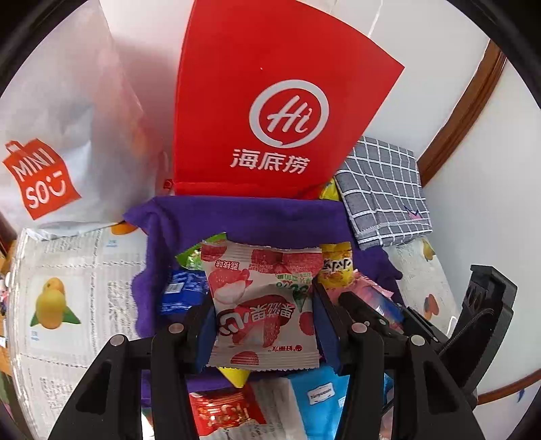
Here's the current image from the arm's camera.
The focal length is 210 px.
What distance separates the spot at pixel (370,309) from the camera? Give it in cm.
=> 15.7
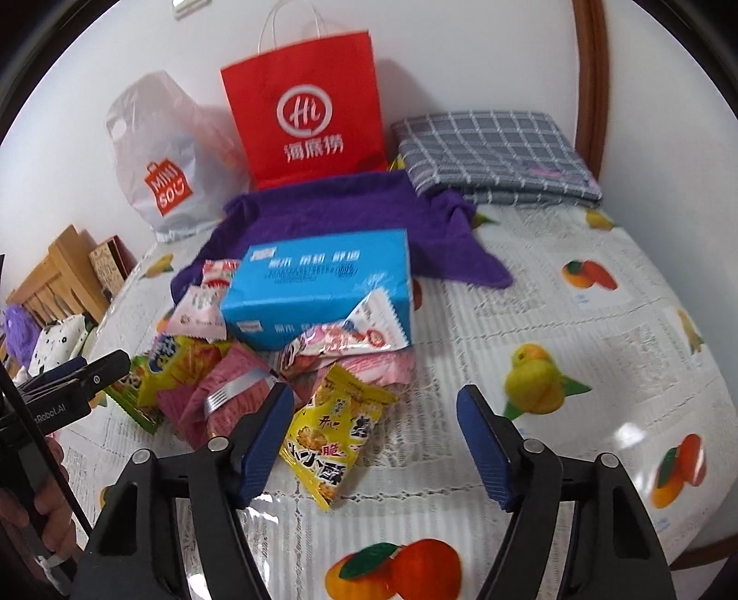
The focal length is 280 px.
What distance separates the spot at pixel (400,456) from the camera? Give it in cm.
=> 17.0
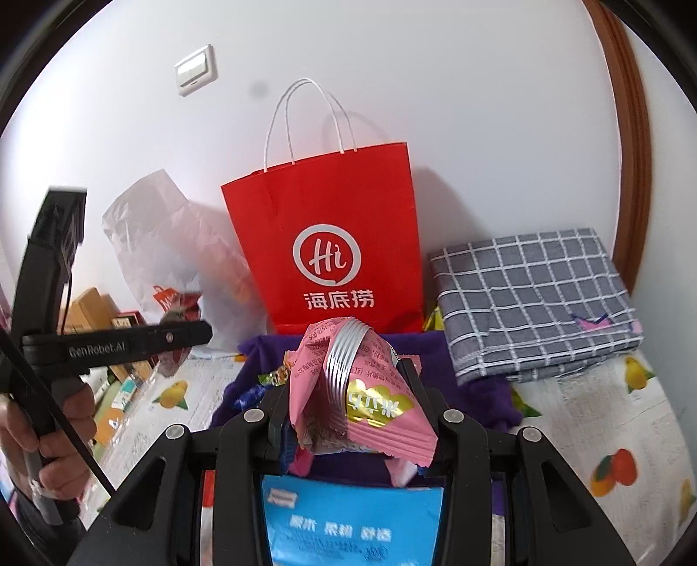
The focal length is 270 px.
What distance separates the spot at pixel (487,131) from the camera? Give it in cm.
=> 32.2
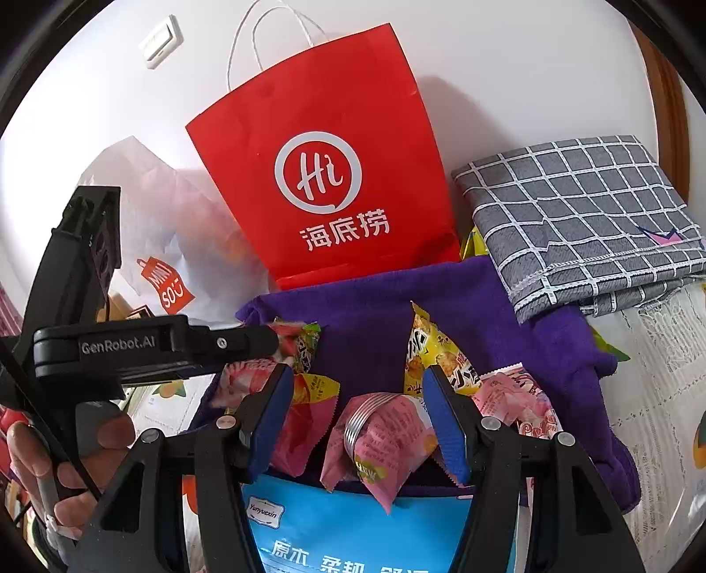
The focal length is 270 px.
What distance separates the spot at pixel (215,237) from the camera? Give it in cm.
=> 30.8
